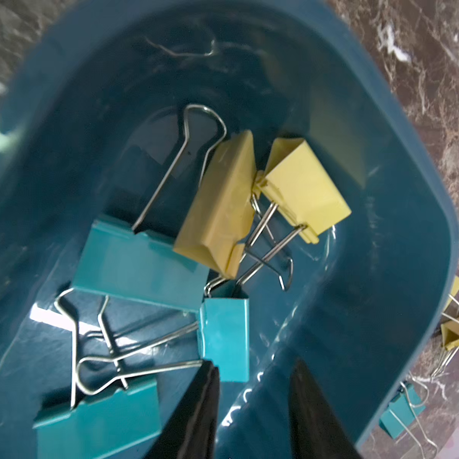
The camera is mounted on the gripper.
Q: Which of the two gets the larger horizontal pixel coordinate, the yellow binder clip at column 293, row 182 or the teal clip at column 130, row 266? Answer in JSON.
A: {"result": "the yellow binder clip"}
Q: Rotate the picture so its left edge becomes the top. Is the yellow binder clip at column 293, row 182 now below or above the teal clip at column 130, row 266? Answer in JSON.
A: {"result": "below"}
